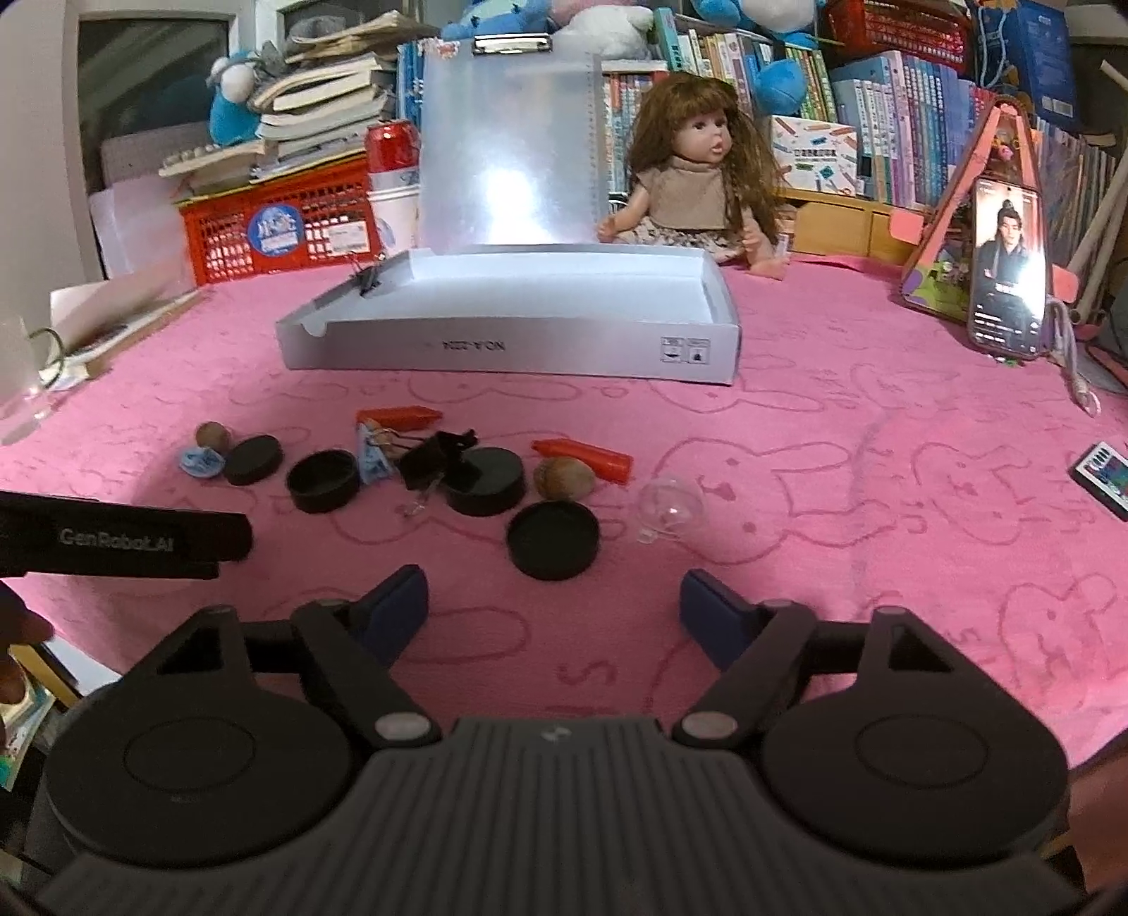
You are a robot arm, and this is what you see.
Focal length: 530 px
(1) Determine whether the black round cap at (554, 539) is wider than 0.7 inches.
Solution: yes
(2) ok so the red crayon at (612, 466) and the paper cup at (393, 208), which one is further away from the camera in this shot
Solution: the paper cup
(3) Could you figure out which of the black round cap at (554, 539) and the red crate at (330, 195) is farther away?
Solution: the red crate
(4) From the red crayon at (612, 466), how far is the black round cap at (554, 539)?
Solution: about 1.8 inches
